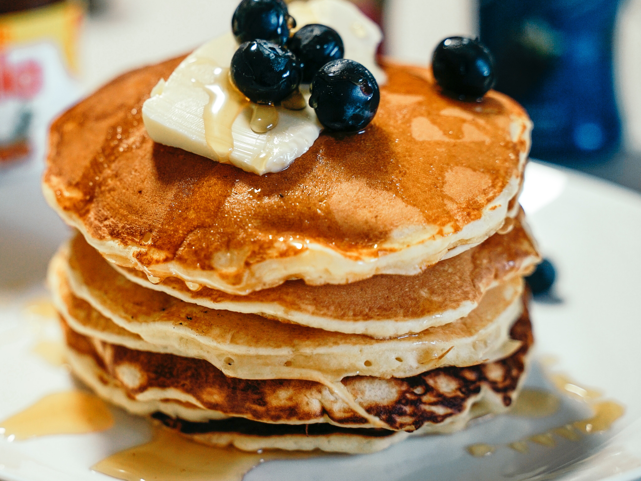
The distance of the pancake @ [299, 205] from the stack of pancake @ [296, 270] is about 1.5 cm.
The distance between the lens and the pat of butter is 29.9 cm.
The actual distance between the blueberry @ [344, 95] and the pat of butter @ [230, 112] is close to 2.6 cm.
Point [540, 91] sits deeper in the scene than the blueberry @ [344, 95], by 17.8 cm.
